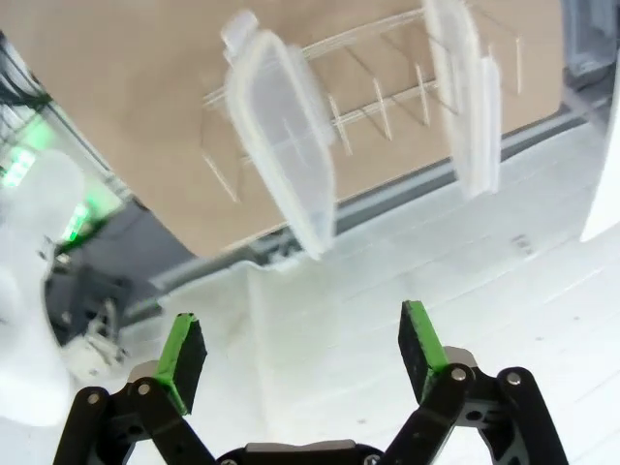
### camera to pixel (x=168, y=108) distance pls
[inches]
13

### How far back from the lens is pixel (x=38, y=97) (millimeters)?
373

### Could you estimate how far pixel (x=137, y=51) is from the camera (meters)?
0.28

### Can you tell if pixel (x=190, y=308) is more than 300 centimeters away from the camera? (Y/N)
N

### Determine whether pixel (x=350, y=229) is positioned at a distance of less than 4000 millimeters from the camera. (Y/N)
Y

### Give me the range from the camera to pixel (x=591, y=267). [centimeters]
110

